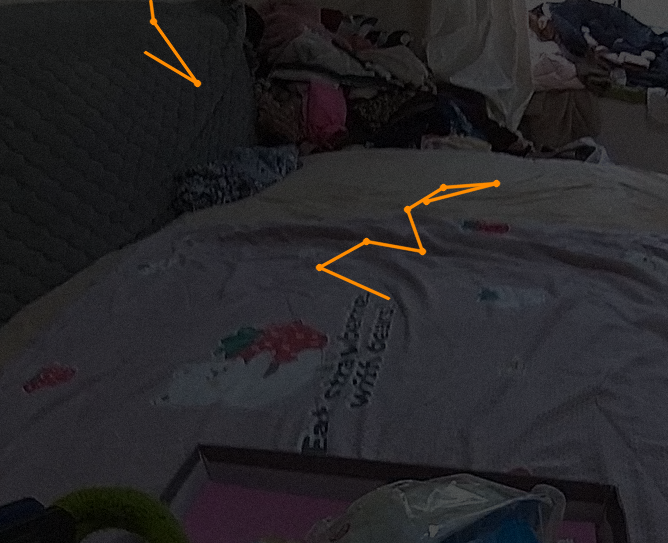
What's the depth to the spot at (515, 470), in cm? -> 36 centimetres
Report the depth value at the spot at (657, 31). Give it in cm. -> 243 centimetres
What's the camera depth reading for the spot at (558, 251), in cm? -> 70 centimetres
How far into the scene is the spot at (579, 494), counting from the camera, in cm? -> 30 centimetres
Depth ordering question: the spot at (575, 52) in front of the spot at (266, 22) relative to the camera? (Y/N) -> N
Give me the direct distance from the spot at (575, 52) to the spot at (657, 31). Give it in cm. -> 63 centimetres
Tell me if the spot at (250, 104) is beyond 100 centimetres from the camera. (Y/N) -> Y
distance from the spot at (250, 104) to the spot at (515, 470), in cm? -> 156 centimetres
